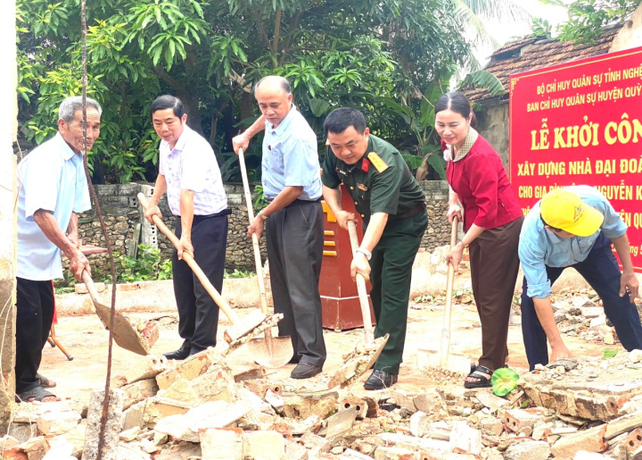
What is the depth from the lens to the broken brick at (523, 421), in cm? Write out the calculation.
Edges: (504, 423), (540, 416)
Real span across the view ≈ 18.7 cm
Apparent span = √((540 - 504)² + (423 - 416)²) = 37 px
Focal length ≈ 680 px
Depth = focal length × real span / apparent span = 680 × 18.7 / 37 = 343.7 cm
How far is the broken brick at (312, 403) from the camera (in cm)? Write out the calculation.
Edges: (281, 408), (337, 403)
Real span across the view ≈ 30.4 cm
Apparent span = √((337 - 281)² + (408 - 403)²) = 56 px
Depth = focal length × real span / apparent span = 680 × 30.4 / 56 = 369.1 cm
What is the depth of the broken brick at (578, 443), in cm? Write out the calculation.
Edges: (550, 450), (604, 438)
Real span across the view ≈ 25.2 cm
Apparent span = √((604 - 550)² + (450 - 438)²) = 55 px
Depth = focal length × real span / apparent span = 680 × 25.2 / 55 = 311.6 cm
